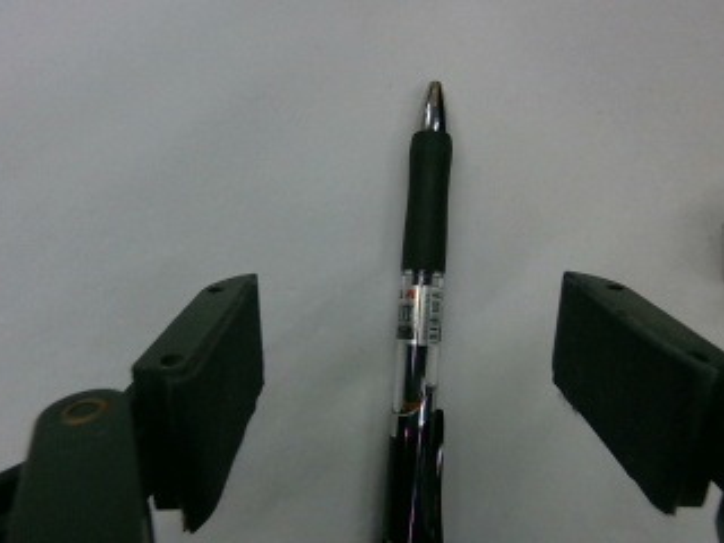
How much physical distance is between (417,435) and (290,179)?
77 millimetres

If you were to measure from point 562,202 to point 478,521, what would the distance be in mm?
90

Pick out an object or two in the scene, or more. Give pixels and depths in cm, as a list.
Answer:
- white table (116, 136): 13.9 cm

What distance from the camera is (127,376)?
13.0 centimetres

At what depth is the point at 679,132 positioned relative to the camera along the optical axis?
0.467 ft

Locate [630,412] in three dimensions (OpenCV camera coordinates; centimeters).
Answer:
(4.2, 2.2, 7.6)

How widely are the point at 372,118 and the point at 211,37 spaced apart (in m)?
0.05

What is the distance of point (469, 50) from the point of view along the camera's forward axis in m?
0.14

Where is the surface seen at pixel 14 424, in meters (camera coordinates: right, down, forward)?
(-0.090, 0.040, 0.127)

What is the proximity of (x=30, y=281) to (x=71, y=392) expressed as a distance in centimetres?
3.2

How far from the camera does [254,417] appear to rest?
12.9 cm

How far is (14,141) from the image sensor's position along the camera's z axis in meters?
0.14

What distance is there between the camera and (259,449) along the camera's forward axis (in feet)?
0.42

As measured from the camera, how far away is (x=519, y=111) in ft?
0.47

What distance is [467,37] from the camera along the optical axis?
14.5 centimetres
